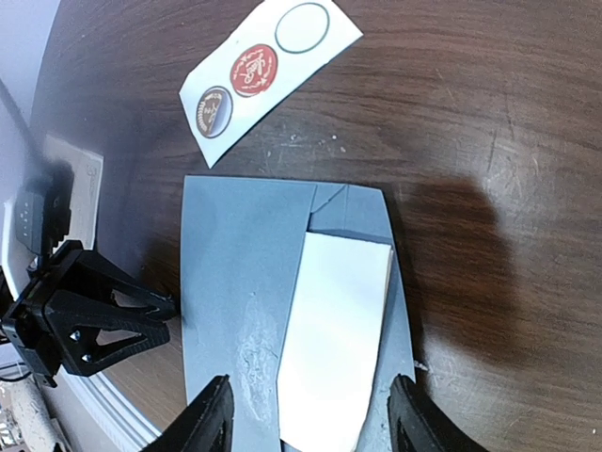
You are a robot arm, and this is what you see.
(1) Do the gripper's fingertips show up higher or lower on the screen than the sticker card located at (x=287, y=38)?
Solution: Lower.
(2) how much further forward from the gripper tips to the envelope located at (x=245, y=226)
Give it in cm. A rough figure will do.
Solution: Approx. 9 centimeters.
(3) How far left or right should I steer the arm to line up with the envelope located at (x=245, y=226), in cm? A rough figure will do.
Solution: Left by 3 centimeters.
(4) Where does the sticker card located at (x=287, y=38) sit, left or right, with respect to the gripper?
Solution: Left.
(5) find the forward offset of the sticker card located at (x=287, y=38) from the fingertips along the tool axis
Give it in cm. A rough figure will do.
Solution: Approx. 12 centimeters.
